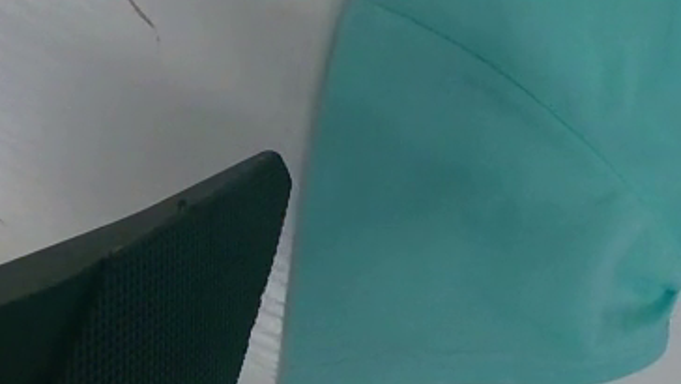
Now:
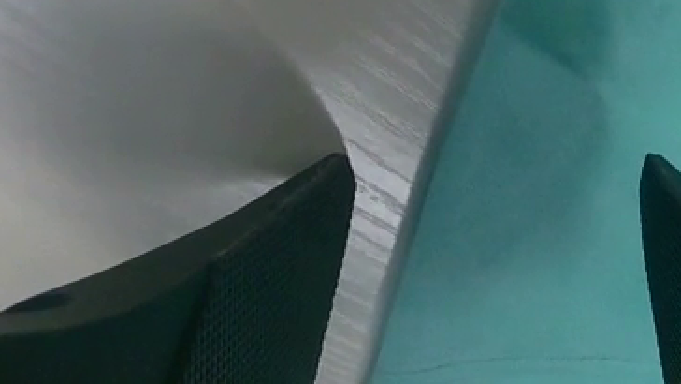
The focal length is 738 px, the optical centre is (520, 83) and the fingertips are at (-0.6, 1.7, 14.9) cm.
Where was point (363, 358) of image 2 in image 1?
[274, 356]
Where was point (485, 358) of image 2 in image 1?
[371, 353]
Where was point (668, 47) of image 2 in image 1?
[458, 107]
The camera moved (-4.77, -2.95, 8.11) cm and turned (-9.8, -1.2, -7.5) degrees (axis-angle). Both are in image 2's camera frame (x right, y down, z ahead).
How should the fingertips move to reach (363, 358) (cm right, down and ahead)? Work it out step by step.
Match in image 1: (274, 356)
Lens distortion: small
Corrected for the turn = (274, 356) rotated by (9.8, 1.2, 7.5) degrees = (277, 188)
Disparity in y = 188 - 358 = -170 px
Pixels from centre = 188 - 83 = 105 px
Depth = (focal length × move down - pixels from centre × move ahead) / disparity = (738 × (-2.95) - 105 × 8.11) / (-170) = (-2177.1 - 851.55) / (-170) = -3028.65 / (-170) = 17.8 cm
Right of the camera = (x - centre x) × depth / focal length = (363 - 520) × 17.8 / 738 = -3.8 cm
Down from the camera = (y - centre y) × depth / focal length = (358 - 83) × 17.8 / 738 = 6.6 cm
Offset = (right, down, depth) - fingertips = (-3.8, 6.6, 17.8) - (-0.6, 1.7, 14.9) = (-3.2, 4.9, 2.9) cm
Between the fingers? no
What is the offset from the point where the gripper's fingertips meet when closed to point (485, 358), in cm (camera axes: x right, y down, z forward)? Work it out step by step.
Match in image 1: (371, 353)
Lens distortion: small
Corrected for the turn = (371, 353) rotated by (9.8, 1.2, 7.5) degrees = (369, 197)
Disparity in y = 197 - 358 = -161 px
Pixels from centre = 197 - 83 = 114 px
Depth = (focal length × move down - pixels from centre × move ahead) / disparity = (738 × (-2.95) - 114 × 8.11) / (-161) = (-2177.1 - 924.54) / (-161) = -3101.64 / (-161) = 19.3 cm
Right of the camera = (x - centre x) × depth / focal length = (485 - 520) × 19.3 / 738 = -0.9 cm
Down from the camera = (y - centre y) × depth / focal length = (358 - 83) × 19.3 / 738 = 7.2 cm
Offset = (right, down, depth) - fingertips = (-0.9, 7.2, 19.3) - (-0.6, 1.7, 14.9) = (-0.3, 5.5, 4.4) cm
Between the fingers? no
